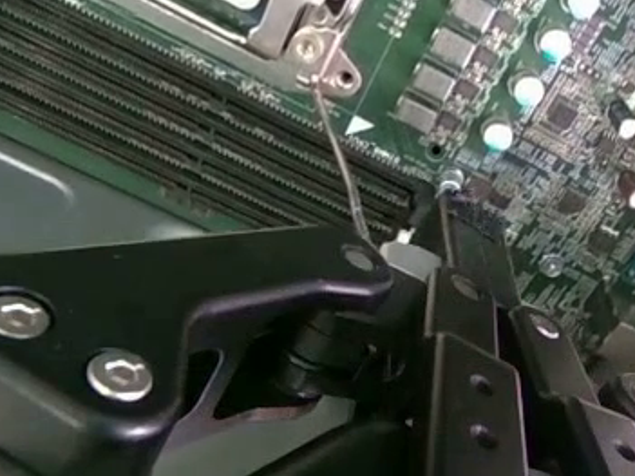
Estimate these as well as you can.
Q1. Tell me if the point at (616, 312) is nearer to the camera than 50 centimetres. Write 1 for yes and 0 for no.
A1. 1

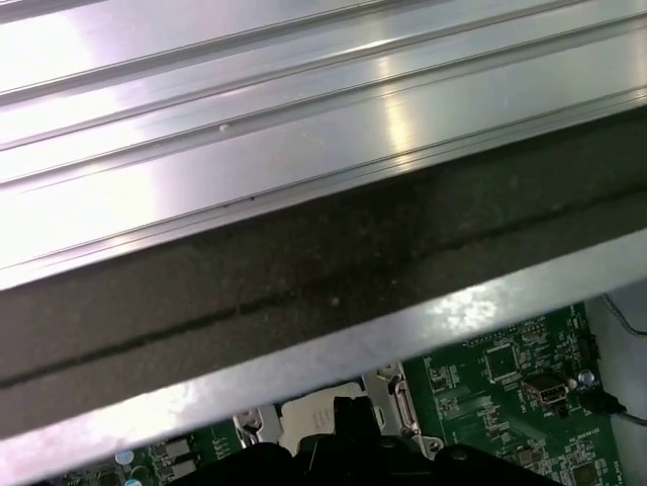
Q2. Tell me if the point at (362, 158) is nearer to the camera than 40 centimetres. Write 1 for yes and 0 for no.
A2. 1

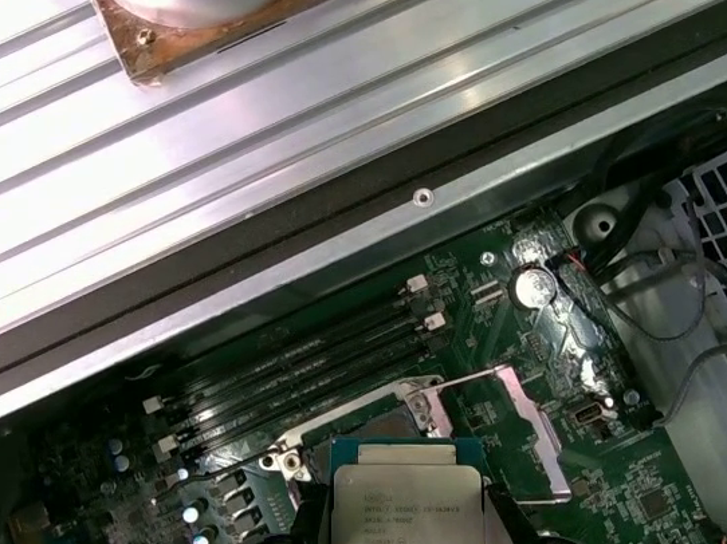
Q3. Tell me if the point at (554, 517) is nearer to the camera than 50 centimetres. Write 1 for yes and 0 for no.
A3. 1

